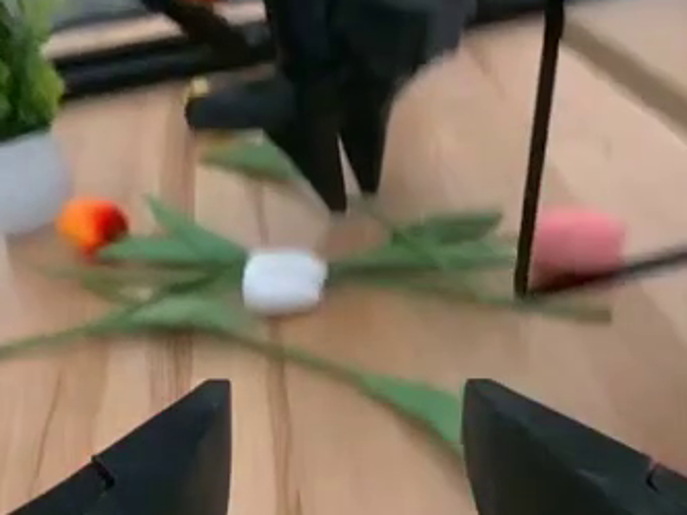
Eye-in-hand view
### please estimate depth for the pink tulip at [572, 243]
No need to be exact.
Approx. 34 cm

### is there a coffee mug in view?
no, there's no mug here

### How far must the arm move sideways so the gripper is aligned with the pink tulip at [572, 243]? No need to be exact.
14 cm right

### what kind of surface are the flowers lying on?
a light wooden surface

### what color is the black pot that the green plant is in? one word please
white

